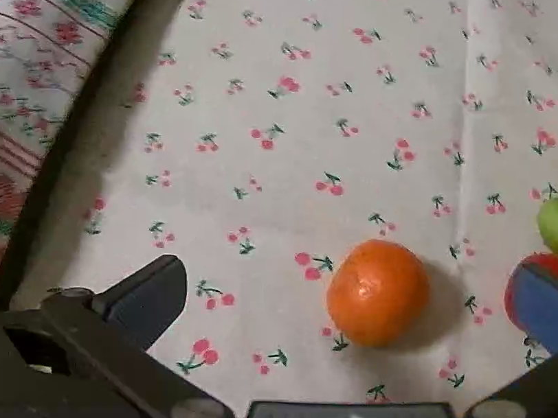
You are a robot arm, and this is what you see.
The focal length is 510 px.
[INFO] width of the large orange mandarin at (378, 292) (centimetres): 4.2
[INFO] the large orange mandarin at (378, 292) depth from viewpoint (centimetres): 18.7
